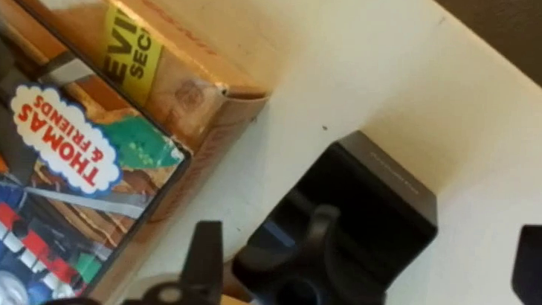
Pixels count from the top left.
Is the orange box seen at x=200, y=96 at less than 100 mm from the camera? Answer in JSON.
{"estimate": false}
Farther one, the spot at x=501, y=40 or the spot at x=236, y=84? Answer in JSON.
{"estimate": "spot at x=501, y=40"}
Need to know the nearer one: the spot at x=73, y=302 or the spot at x=201, y=117. Answer in JSON.
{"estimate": "spot at x=73, y=302"}
Tell me the distance from the camera to the spot at x=450, y=36. Answer in mm. Answer in JSON.
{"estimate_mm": 235}
Straight-line distance, the orange box seen at x=200, y=96 to the spot at x=501, y=40 (mm)? Answer in JSON.
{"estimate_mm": 1152}
distance camera the spot at x=63, y=194
Answer in mm. Answer in JSON.
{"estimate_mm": 226}
What's the camera's distance to the spot at x=17, y=133 (mm)? Answer in JSON.
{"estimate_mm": 229}
